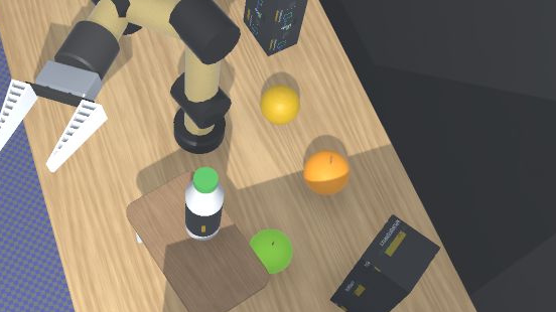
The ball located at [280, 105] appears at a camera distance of 110.4 centimetres.
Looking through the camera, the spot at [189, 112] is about 101.5 centimetres away.
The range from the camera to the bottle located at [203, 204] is 83.9 centimetres.
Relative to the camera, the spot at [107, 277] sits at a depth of 99.9 centimetres.
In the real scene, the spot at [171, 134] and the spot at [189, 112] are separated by 12.1 centimetres, point to point.
